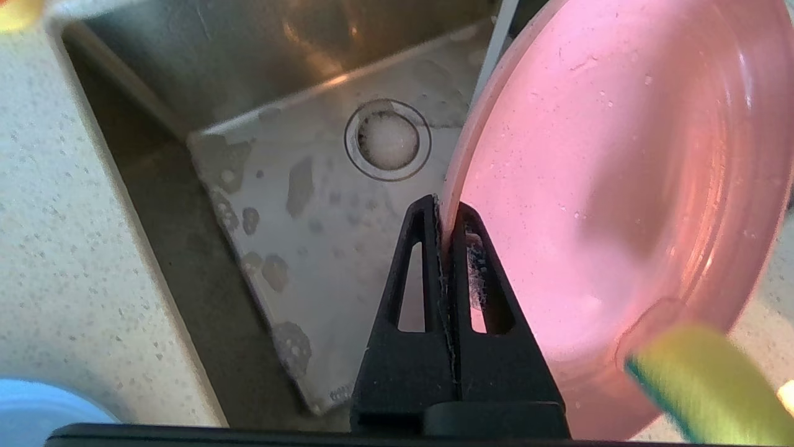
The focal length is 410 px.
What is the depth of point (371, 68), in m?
0.566
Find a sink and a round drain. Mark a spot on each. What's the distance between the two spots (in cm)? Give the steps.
Sink: pixel (298, 187), depth ≈ 51.5 cm
Round drain: pixel (388, 140), depth ≈ 54.9 cm
Gap across the image ≈ 13.3 cm
Depth gap = 54.9 − 51.5 = 3.4 cm
Distance = √(gap across the image² + depth gap²) = √(13.3² + 3.4²) = 13.7 cm
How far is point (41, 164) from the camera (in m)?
0.279
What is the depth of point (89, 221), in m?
0.272
